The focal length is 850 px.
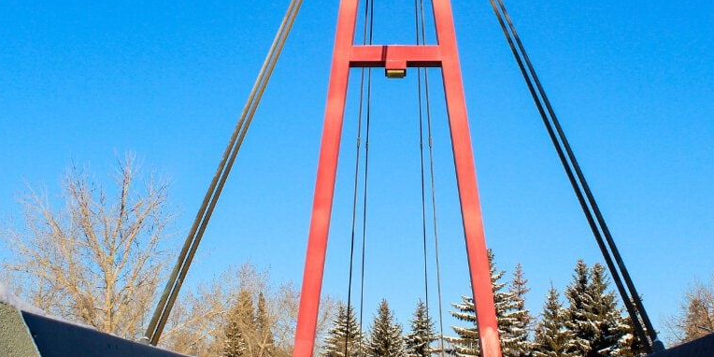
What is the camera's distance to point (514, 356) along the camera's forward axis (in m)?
39.1

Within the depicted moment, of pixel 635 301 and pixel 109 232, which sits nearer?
pixel 635 301

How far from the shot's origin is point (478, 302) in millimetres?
11157

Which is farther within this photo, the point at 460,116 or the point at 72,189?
the point at 72,189

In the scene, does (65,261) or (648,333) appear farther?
(65,261)

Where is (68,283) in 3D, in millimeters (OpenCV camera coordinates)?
(-6689, 2442, 19844)

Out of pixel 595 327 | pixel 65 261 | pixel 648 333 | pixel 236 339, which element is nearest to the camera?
pixel 648 333

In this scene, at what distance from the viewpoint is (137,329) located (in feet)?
71.8

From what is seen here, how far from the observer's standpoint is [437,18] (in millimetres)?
12468

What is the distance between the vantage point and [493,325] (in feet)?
36.4

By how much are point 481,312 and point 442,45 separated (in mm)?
3910

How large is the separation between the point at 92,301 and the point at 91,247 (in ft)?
5.04

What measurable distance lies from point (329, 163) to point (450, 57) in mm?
2340

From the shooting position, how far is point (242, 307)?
1620 inches

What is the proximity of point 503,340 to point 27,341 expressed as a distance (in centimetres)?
3675

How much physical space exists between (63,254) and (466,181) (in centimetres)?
1253

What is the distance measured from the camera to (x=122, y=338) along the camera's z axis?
266cm

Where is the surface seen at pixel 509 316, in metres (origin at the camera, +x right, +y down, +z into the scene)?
(7.31, 6.58, 40.23)

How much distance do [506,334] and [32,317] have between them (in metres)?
39.5

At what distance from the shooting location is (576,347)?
32.6m

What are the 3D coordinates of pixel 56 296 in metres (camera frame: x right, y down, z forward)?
(-7.06, 2.78, 20.10)

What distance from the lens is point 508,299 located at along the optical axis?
4117cm

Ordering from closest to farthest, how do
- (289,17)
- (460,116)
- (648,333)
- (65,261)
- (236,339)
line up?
(648,333), (289,17), (460,116), (65,261), (236,339)
